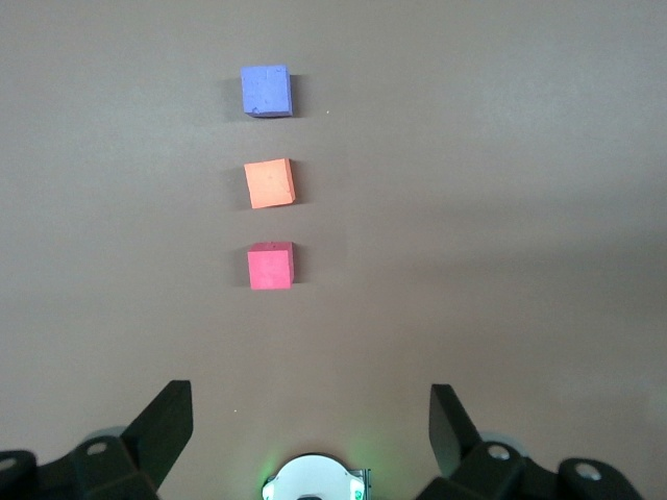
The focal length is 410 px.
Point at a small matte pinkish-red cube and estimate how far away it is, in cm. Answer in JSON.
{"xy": [269, 259], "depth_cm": 59.6}
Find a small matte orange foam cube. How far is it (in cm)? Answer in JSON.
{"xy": [269, 177], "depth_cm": 56.6}
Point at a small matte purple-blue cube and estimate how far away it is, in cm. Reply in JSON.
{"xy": [267, 93], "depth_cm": 54.0}
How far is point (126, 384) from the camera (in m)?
0.705
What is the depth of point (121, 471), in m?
0.094
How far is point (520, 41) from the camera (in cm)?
58.6
